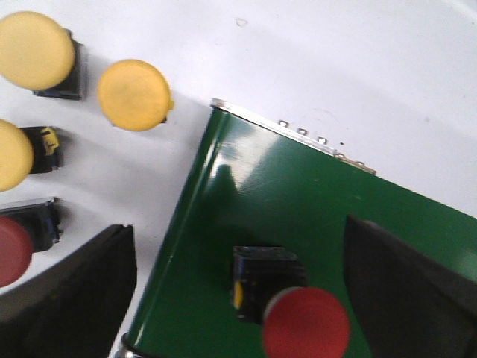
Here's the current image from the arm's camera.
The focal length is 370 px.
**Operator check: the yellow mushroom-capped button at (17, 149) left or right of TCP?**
left

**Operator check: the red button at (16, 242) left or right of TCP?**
left

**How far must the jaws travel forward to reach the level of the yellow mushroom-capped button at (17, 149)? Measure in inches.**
3 inches

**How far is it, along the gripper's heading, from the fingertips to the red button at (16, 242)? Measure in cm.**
7 centimeters

